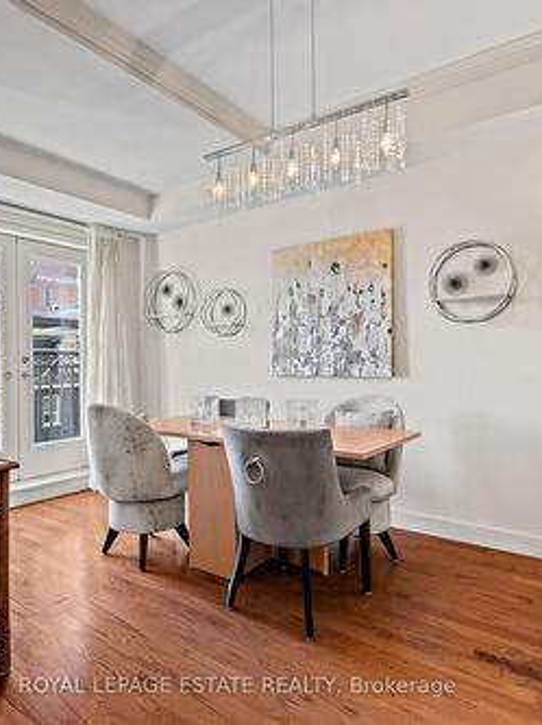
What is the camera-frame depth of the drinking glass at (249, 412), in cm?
287.7
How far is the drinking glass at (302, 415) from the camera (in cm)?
278.9
